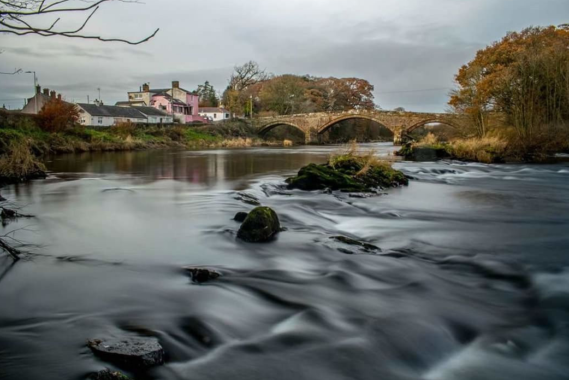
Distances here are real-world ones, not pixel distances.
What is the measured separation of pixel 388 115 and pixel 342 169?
47.0 meters

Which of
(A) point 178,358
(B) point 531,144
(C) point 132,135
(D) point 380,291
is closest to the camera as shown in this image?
(A) point 178,358

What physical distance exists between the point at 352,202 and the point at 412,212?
5.61 feet

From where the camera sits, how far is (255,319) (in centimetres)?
456

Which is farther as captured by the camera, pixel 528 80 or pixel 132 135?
pixel 132 135

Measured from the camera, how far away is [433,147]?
2843 cm

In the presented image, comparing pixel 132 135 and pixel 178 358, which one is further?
pixel 132 135

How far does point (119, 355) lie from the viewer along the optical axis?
135 inches

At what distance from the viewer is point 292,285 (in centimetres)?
556

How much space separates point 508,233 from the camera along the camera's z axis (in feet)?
27.9

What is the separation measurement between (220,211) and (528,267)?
6.35 m

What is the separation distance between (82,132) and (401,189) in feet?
110

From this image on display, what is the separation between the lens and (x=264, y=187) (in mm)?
14045

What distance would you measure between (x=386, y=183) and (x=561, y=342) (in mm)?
11149

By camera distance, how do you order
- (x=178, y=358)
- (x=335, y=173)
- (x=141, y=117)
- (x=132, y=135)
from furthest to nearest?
(x=141, y=117), (x=132, y=135), (x=335, y=173), (x=178, y=358)

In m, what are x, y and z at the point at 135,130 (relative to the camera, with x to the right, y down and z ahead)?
(-16.78, -6.66, 47.63)

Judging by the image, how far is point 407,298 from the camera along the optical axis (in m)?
5.17

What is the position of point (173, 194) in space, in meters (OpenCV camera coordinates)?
(-3.45, 0.13, 13.12)

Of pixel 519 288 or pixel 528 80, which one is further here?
pixel 528 80

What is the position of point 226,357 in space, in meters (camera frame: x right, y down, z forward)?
(-0.51, 1.46, 3.70)

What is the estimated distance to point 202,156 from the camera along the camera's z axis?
107 ft

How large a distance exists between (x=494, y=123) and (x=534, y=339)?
29484 millimetres

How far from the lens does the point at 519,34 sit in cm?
3912
